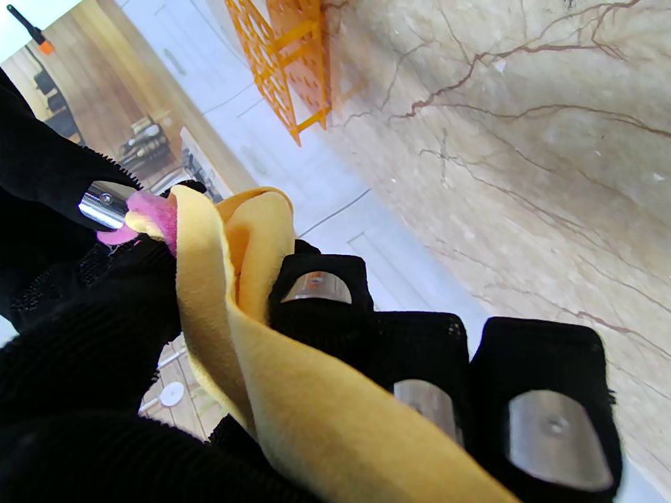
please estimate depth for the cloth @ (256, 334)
6.9 cm
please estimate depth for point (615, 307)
22.0 cm
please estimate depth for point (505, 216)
26.8 cm
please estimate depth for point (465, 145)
25.6 cm
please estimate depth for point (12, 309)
13.0 cm
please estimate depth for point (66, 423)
4.7 cm
